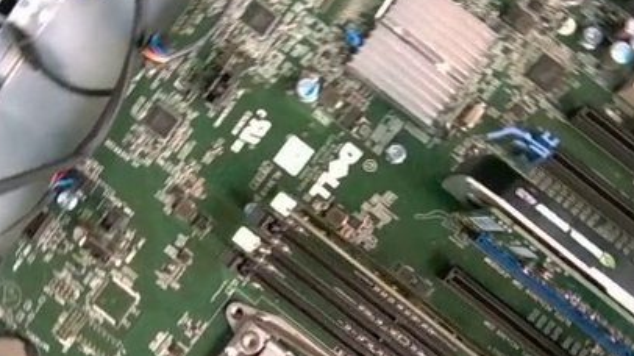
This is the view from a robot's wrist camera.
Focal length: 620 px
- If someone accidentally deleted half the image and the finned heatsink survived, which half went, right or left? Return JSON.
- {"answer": "left"}
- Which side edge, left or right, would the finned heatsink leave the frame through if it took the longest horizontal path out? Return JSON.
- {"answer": "left"}
